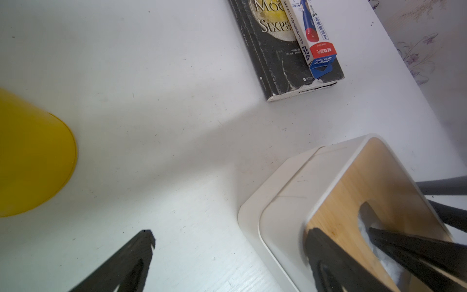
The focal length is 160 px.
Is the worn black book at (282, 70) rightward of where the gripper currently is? Yes.
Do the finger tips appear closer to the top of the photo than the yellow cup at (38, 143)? No.
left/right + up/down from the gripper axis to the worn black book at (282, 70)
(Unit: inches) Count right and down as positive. [3.0, -2.7]
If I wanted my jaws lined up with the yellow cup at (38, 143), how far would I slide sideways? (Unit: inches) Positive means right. -5.3
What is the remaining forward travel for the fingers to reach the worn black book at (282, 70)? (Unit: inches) 7.8
